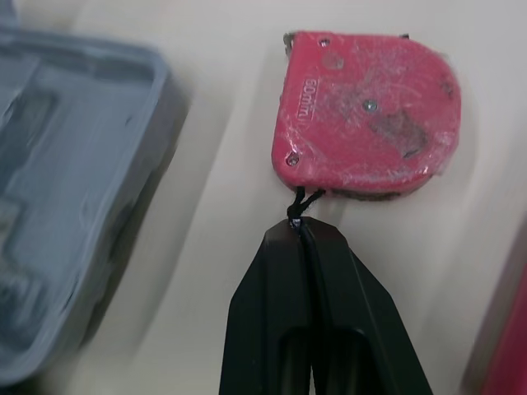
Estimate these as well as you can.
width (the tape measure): 5.5 cm
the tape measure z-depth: 9.9 cm
